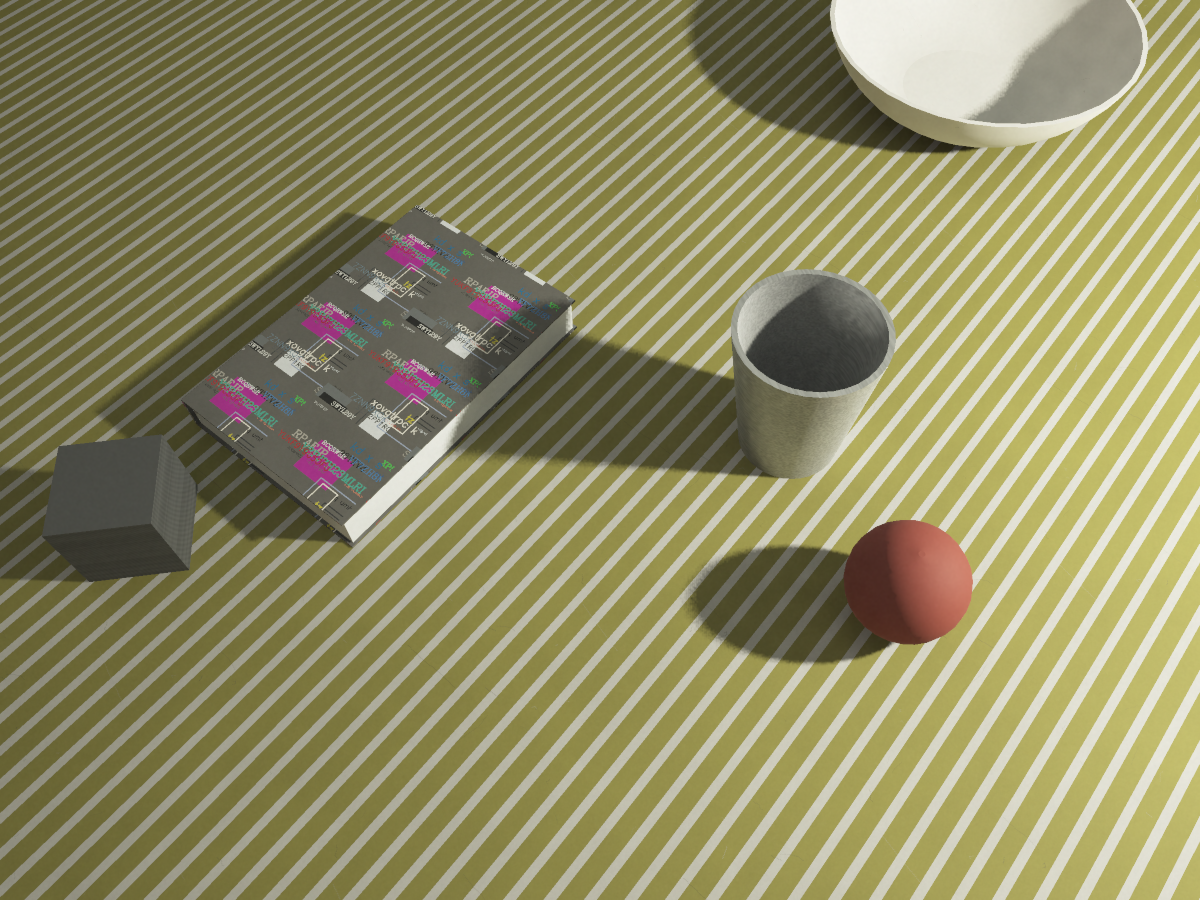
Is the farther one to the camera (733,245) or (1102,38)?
(1102,38)

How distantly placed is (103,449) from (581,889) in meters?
0.303

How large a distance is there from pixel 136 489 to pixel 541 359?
219 millimetres

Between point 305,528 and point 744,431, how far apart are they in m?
0.229

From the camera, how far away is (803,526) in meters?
0.524

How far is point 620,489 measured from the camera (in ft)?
1.765

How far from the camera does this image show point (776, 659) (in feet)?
1.597

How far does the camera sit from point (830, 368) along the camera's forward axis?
1.750ft

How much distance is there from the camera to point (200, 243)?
0.638 meters

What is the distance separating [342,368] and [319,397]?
2.1 centimetres

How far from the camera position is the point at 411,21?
75.0cm

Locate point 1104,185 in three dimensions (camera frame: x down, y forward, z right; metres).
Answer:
(-0.165, 0.646, 0.314)

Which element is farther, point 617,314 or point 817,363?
point 617,314

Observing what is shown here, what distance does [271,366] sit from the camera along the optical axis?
556 mm

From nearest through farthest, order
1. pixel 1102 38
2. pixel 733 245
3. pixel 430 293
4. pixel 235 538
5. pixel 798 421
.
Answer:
1. pixel 798 421
2. pixel 235 538
3. pixel 430 293
4. pixel 733 245
5. pixel 1102 38

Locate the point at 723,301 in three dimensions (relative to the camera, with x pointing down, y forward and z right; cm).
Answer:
(-8.6, 60.3, 7.2)

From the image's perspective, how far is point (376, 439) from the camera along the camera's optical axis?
0.529 metres
